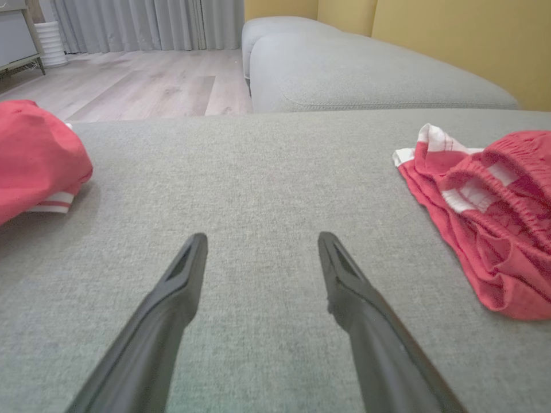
Prompt: Say the depth of the yellow wall @ 468,40.
A) 1727 millimeters B) 846 millimeters
Response: B

Prompt: How far is the spot at pixel 338,89 from where the picture was taken?
A) 1128 millimeters B) 2128 millimeters C) 597 millimeters
Response: C

Prompt: Could you estimate how far the spot at pixel 83,326 is from the camera?
A) 87 millimeters B) 132 millimeters C) 201 millimeters D) 306 millimeters
Response: B

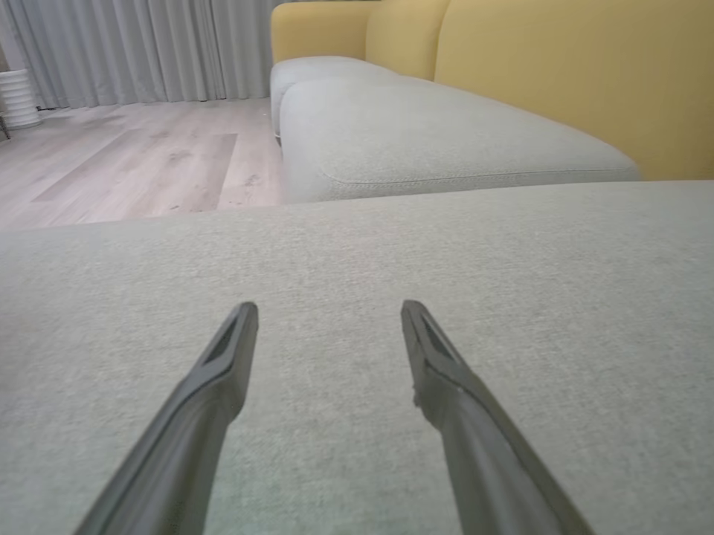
Prompt: Say the depth of the spot at pixel 399,177.
A) 539 millimeters B) 263 millimeters
Response: A

Prompt: How far is the spot at pixel 570,43 from where the picture was taken?
A) 1248 millimeters B) 822 millimeters
Response: B

Prompt: Could you estimate how far the spot at pixel 213,188 is from the camera?
A) 1397 millimeters B) 2171 millimeters C) 899 millimeters
Response: A

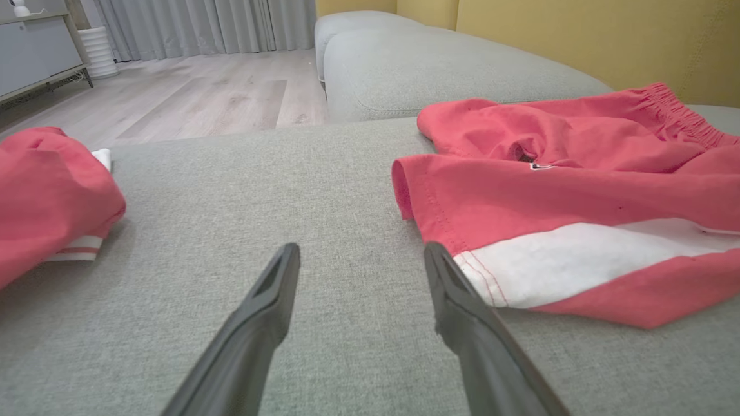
Prompt: Say the depth of the garment @ 592,187.
A) 174 millimeters B) 317 millimeters
Response: A

Prompt: How far is the spot at pixel 199,90 from where the picture was taken?
A) 2051 millimeters B) 3153 millimeters C) 1335 millimeters D) 4846 millimeters
Response: A

Prompt: Could you estimate how far the spot at pixel 222,33 is from the camera?
A) 2016 millimeters B) 3135 millimeters
Response: B

